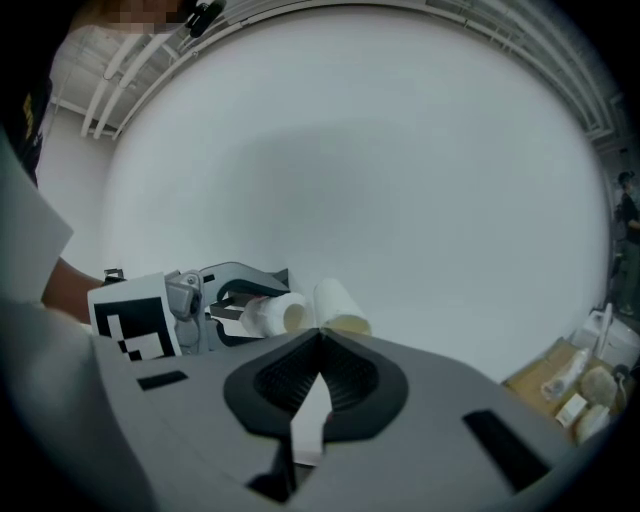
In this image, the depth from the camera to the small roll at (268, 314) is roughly 164mm.
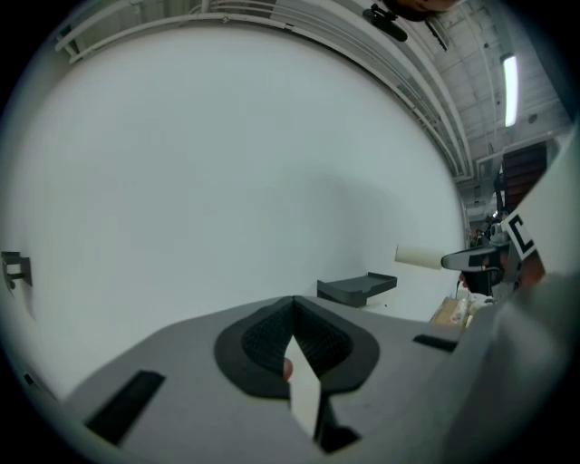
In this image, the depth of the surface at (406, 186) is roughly 505mm.
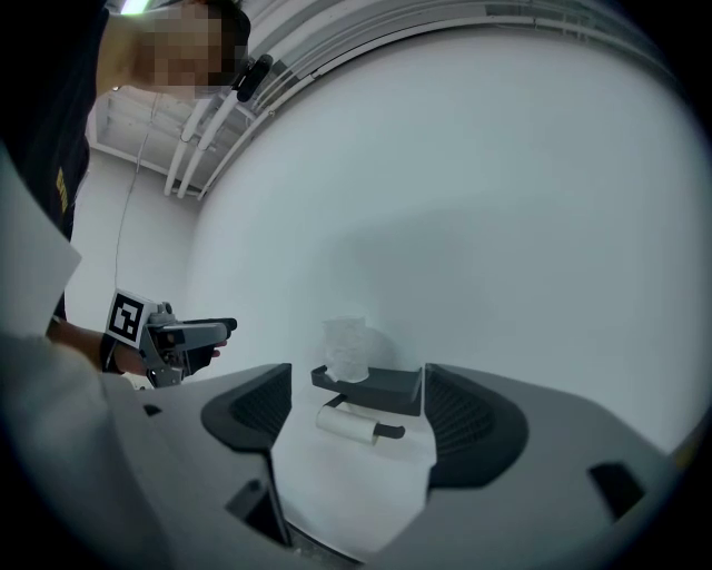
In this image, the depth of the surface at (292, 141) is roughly 595mm.
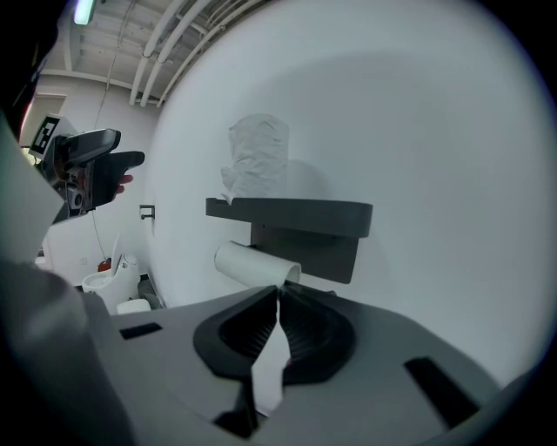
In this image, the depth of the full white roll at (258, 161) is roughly 120mm.
